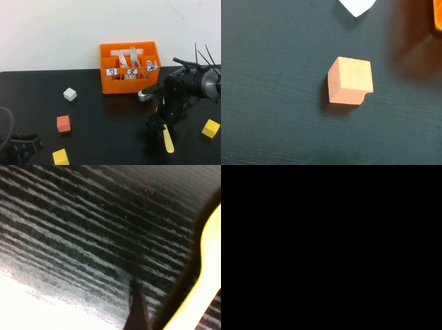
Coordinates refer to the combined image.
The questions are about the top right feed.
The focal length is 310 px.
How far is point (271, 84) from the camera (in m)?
0.323
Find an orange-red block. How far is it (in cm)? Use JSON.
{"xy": [349, 80], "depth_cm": 32.2}
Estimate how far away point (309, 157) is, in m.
0.312
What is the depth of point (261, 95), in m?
0.314
